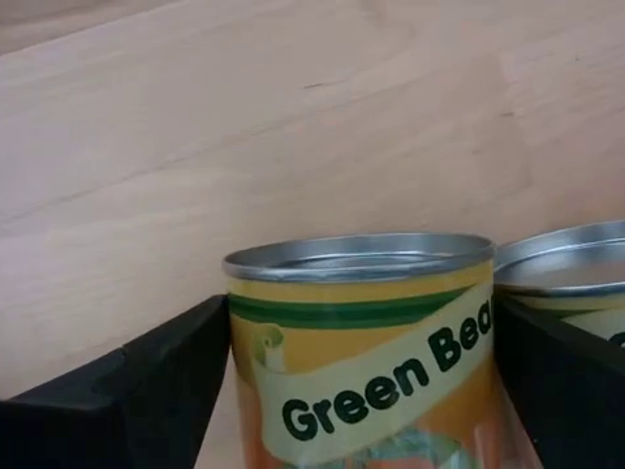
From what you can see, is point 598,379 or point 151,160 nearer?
point 598,379

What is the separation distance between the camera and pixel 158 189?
0.129 meters

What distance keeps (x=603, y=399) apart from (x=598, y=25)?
12.5 centimetres

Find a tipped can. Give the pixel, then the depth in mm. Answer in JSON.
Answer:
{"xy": [362, 345], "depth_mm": 75}

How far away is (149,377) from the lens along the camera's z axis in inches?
2.61

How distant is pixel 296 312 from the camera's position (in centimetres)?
7.8

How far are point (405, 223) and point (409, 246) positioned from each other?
2.0 cm

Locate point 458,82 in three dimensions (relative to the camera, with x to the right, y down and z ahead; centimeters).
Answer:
(4.7, -4.8, 13.3)

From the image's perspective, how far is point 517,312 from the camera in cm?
9.3

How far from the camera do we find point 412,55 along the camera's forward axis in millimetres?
131

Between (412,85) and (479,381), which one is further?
(412,85)

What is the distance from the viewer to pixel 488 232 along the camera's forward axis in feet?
0.460

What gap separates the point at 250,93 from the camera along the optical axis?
0.128 m

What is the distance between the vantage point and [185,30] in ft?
0.408

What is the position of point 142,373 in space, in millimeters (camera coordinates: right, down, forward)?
(-27, 22, 66)

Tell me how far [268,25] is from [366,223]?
0.220 feet
